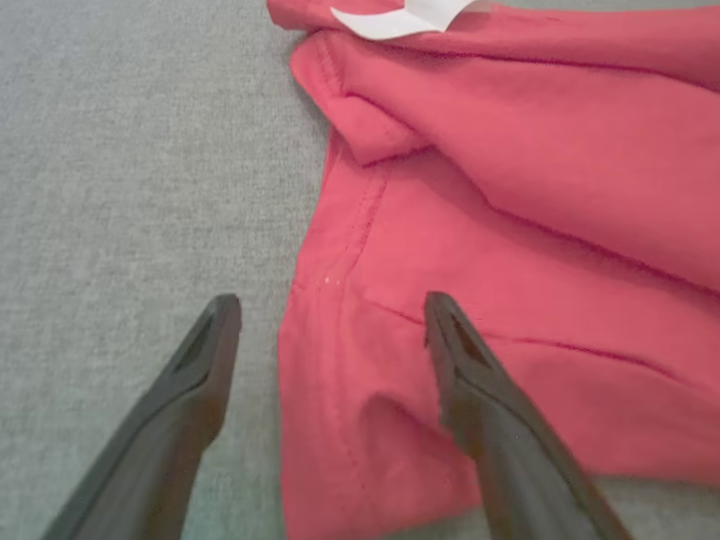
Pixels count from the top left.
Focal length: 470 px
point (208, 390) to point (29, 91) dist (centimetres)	16
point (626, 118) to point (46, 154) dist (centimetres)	18
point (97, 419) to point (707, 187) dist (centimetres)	16
